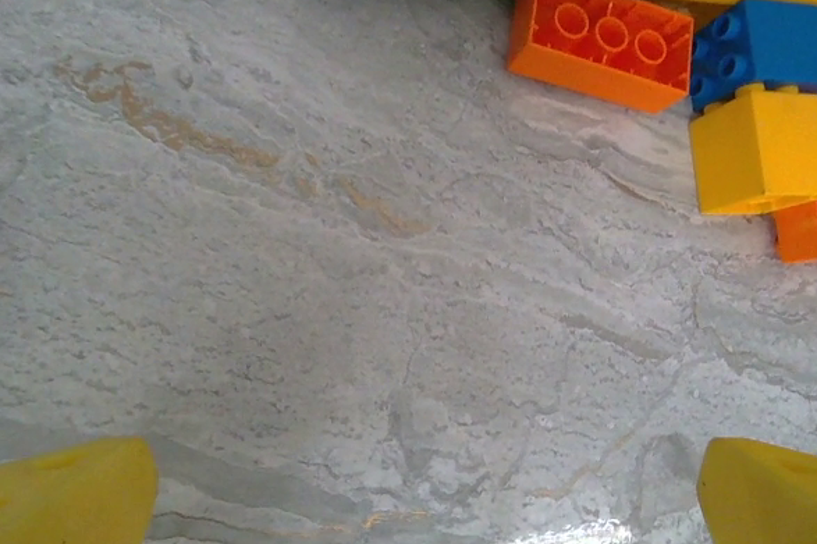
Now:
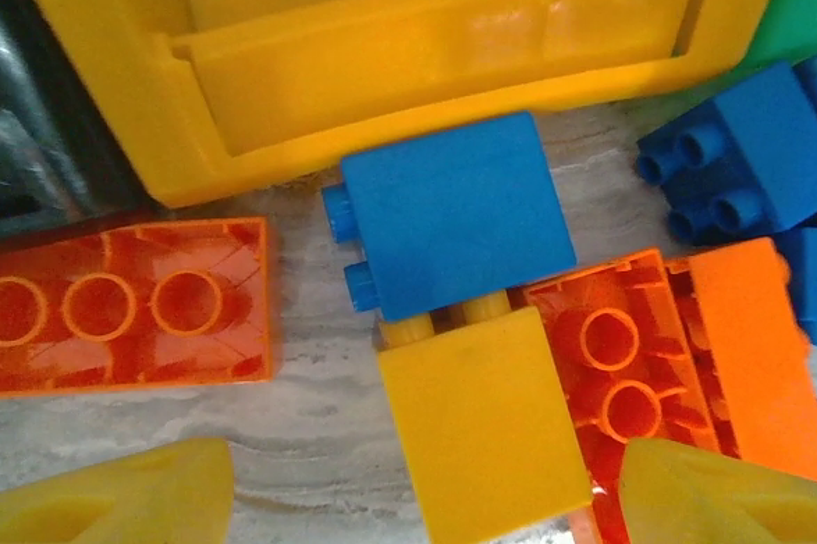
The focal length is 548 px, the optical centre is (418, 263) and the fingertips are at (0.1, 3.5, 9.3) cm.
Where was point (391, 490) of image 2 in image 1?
[689, 205]
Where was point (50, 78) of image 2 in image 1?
out of view
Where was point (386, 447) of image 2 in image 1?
[688, 182]
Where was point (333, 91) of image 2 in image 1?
out of view
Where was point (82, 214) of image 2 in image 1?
out of view
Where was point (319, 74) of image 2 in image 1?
out of view
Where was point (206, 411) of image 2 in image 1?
[604, 129]
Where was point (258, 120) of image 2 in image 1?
out of view
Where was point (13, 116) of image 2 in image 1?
out of view
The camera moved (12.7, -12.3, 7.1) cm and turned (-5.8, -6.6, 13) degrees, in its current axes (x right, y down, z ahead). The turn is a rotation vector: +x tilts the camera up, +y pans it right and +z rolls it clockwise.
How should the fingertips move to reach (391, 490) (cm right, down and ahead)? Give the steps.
Same point in image 1: (689, 205)
Lens distortion: small
Corrected for the turn = (689, 205) rotated by (5.8, 6.6, -13) degrees = (751, 70)
Parallax in y = 70 - 490 = -420 px
Pixels from centre = 70 - 263 = -193 px
Depth = (focal length * move down - pixels from centre * move ahead) / parallax = (548 * (-12.3) - (-193) * 7.1) / (-420) = (-6740.4 - (-1370.3)) / (-420) = -5370.1 / (-420) = 12.8 cm
Right of the camera = (x - centre x) * depth / focal length = (391 - 418) * 12.8 / 548 = -0.6 cm
Down from the camera = (y - centre y) * depth / focal length = (490 - 263) * 12.8 / 548 = 5.3 cm
Offset = (right, down, depth) - fingertips = (-0.6, 5.3, 12.8) - (0.1, 3.5, 9.3) = (-0.7, 1.8, 3.5) cm
Would the fingertips close on that exact spot? no
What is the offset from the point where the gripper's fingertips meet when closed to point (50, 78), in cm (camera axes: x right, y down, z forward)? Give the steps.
Same point in image 1: out of view, so can't triangulate
Depth ~ 7.6 cm
Right of the camera = (x - centre x) * depth / focal length = (50 - 418) * 7.6 / 548 = -5.1 cm
Down from the camera = (y - centre y) * depth / focal length = (78 - 263) * 7.6 / 548 = -2.6 cm
Offset = (right, down, depth) - fingertips = (-5.1, -2.6, 7.6) - (0.1, 3.5, 9.3) = (-5.2, -6.1, -1.7) cm
Would the fingertips close on that exact spot? no
